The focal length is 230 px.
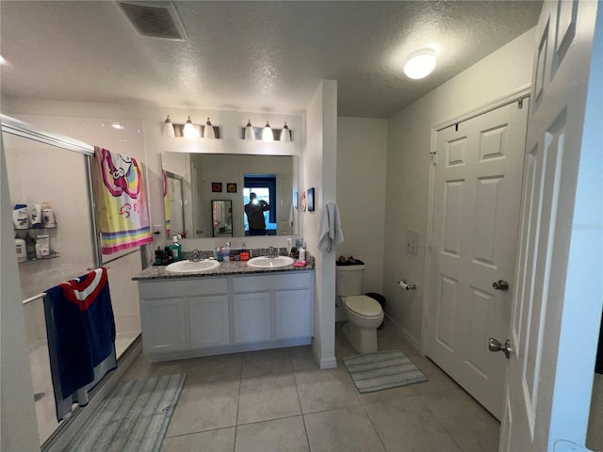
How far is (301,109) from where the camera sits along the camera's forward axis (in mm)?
2443

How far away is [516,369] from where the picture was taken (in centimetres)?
70

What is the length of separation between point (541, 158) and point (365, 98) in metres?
1.86

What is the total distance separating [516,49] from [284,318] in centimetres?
257

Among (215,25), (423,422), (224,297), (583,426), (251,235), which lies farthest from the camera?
(251,235)

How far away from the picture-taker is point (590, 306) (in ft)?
1.14

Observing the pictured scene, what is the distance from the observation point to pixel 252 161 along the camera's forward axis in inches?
99.3

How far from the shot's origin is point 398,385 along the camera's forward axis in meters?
1.83

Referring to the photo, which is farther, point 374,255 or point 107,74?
point 374,255

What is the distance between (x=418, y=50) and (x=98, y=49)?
6.67 ft

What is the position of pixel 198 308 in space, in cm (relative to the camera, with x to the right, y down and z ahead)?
(-92, 74, 208)

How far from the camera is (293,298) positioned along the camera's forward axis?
222 centimetres

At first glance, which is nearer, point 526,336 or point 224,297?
point 526,336

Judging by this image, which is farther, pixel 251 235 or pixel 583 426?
pixel 251 235

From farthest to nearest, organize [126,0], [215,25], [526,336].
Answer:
[215,25] > [126,0] > [526,336]

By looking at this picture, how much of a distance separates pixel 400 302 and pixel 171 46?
2944 mm

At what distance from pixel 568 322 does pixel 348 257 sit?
2.38 meters

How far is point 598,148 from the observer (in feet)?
1.08

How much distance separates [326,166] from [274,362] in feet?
5.93

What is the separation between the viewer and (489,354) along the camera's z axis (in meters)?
1.59

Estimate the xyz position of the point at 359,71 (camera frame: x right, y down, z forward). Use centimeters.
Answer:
(43, -115, 173)

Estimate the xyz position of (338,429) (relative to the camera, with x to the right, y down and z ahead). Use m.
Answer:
(0.24, 1.31, 1.49)

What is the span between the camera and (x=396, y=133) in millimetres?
2553
